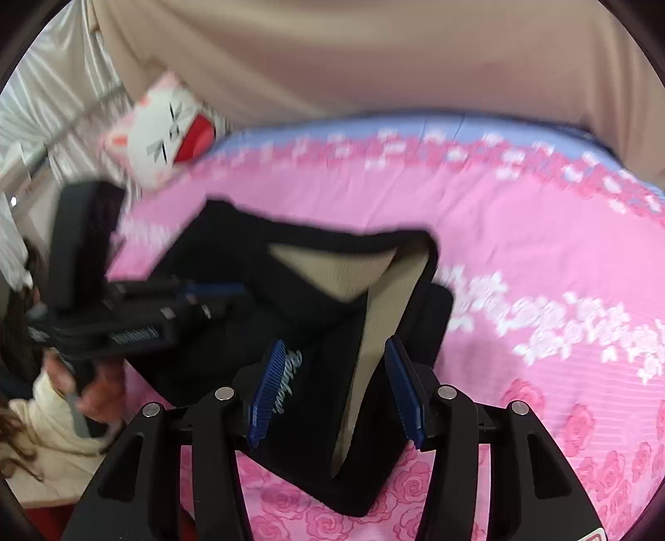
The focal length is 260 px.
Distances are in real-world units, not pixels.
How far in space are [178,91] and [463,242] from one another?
0.906 m

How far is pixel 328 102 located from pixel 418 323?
0.516 metres

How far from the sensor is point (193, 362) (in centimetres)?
15.7

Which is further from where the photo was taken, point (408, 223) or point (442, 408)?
point (408, 223)

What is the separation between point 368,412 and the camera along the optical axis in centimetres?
12.4

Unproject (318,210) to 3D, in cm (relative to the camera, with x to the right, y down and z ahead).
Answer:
(-1.9, -8.0, 29.1)

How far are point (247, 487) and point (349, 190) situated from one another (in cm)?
31.6

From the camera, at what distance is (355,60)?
30.8cm

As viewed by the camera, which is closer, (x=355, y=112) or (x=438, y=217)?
(x=438, y=217)

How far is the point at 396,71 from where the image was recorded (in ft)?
1.008

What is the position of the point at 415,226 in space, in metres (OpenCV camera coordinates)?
(0.075, -0.050, 0.227)

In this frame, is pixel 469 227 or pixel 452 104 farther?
pixel 452 104

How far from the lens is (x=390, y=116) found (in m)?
0.422

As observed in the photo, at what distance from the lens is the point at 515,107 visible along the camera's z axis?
0.279 metres

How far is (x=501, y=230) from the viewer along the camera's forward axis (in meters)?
0.195

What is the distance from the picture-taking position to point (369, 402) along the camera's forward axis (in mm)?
126

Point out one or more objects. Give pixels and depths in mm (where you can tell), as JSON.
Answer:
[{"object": "white cat-face cushion", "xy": [166, 129], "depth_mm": 567}, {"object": "white script logo", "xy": [287, 381]}]
